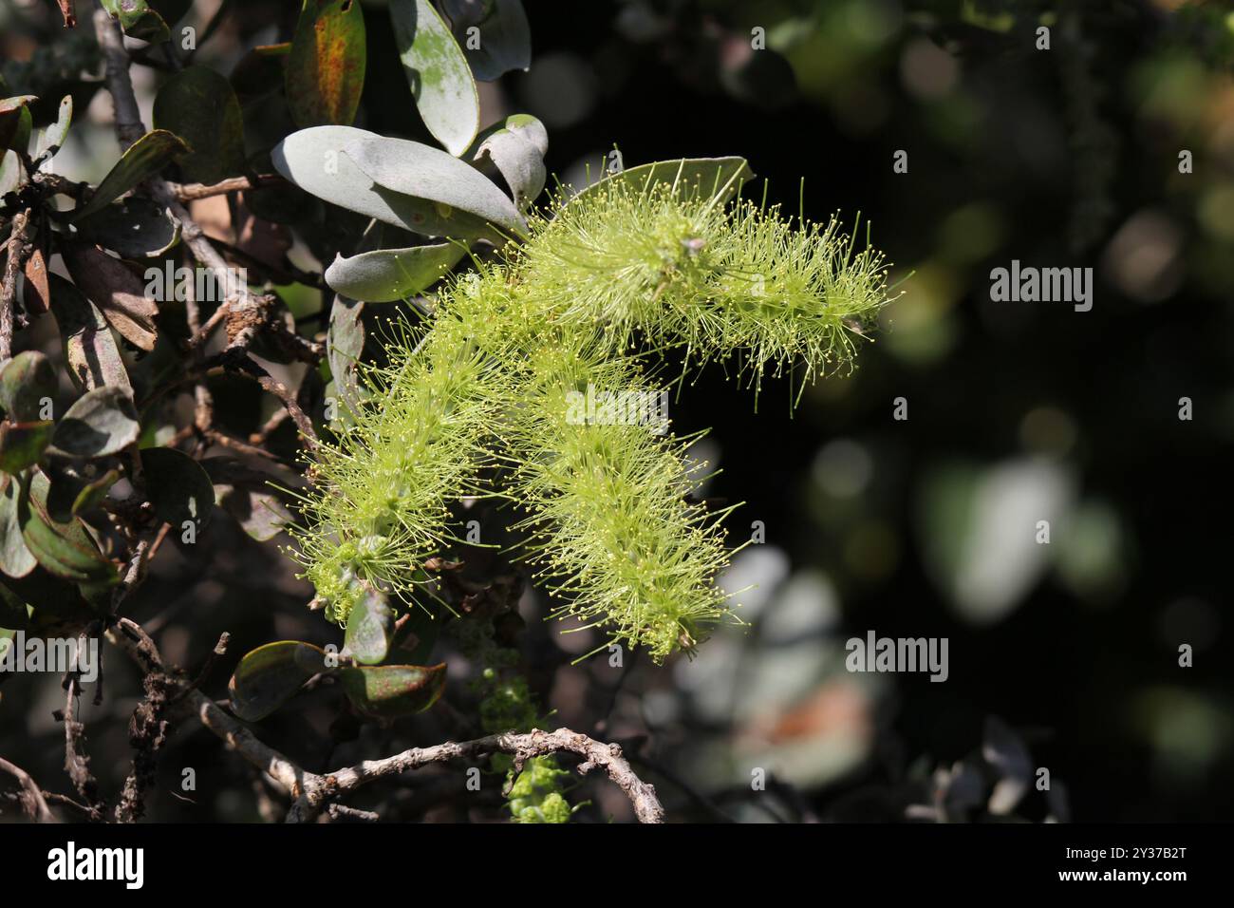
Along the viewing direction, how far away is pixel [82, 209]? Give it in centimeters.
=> 31.2
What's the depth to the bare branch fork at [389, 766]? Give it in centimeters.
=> 30.1
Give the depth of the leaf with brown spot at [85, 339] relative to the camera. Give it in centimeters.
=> 30.4
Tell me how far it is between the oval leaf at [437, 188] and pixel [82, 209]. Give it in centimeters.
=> 7.0
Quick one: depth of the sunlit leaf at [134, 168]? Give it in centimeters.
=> 30.5
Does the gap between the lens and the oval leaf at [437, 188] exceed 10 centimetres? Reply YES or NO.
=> YES
